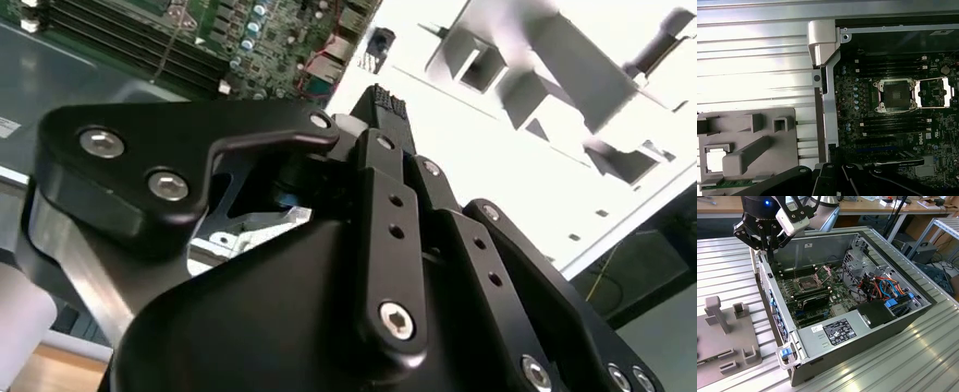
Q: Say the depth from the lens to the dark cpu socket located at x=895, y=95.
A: approximately 35.9 centimetres
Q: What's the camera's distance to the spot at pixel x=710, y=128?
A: approximately 36.0 centimetres
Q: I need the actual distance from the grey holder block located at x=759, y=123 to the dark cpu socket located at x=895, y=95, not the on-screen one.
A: approximately 30.7 centimetres
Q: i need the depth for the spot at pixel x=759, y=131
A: approximately 36.4 centimetres
